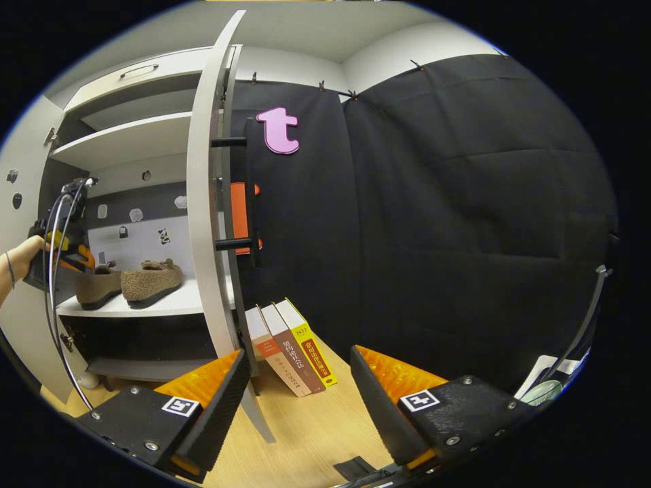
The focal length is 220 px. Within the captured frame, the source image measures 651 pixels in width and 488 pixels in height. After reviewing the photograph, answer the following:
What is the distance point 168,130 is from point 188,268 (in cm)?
48.8

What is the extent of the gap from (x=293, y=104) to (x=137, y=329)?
134.0 centimetres

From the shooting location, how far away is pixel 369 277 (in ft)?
3.391

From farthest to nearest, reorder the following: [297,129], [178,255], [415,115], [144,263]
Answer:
[297,129]
[415,115]
[178,255]
[144,263]

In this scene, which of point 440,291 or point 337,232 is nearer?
point 440,291

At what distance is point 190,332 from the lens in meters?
0.511

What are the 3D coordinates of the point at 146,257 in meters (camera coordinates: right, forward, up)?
(-0.576, 0.521, -0.045)

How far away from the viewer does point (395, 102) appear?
2.541 ft

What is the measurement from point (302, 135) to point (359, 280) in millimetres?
872

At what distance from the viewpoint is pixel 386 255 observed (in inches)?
37.50

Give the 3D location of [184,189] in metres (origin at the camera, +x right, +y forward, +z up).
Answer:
(-0.450, 0.569, 0.208)

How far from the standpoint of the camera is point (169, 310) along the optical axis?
0.328 m

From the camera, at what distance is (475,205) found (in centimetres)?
60.8

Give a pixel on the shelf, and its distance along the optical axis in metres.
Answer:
(169, 306), 0.342 metres

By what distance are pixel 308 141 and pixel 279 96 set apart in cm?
35.9

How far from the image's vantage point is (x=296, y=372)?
434 mm

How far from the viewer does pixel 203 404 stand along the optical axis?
2.44 inches

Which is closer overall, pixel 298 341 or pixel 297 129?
pixel 298 341
